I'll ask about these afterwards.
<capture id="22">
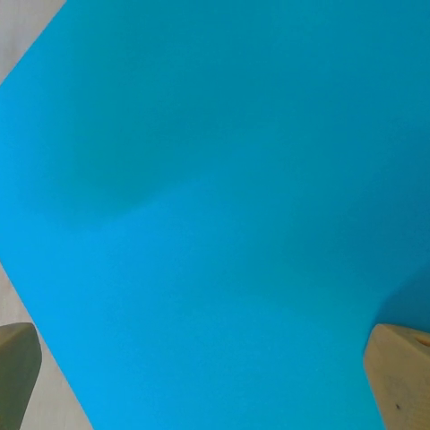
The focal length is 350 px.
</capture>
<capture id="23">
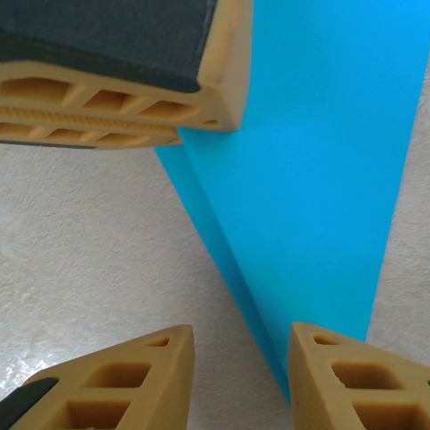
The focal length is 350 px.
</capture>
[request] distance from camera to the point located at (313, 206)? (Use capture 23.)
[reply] 11 centimeters.
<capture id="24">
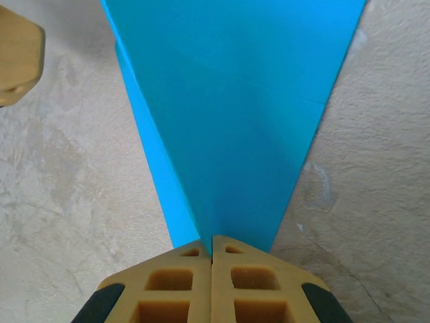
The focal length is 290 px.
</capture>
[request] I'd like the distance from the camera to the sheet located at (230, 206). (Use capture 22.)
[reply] 10 centimeters.
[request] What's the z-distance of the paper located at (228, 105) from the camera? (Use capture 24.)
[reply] 9 centimeters.
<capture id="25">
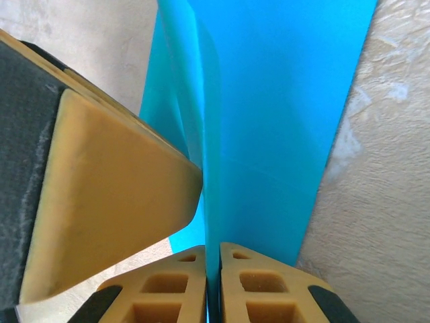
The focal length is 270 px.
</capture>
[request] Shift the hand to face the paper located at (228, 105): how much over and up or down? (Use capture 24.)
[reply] Right: 0 centimeters and up: 4 centimeters.
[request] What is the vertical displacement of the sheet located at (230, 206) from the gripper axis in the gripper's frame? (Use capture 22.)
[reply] Up: 3 centimeters.
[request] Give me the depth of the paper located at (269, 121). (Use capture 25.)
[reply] 9 centimeters.
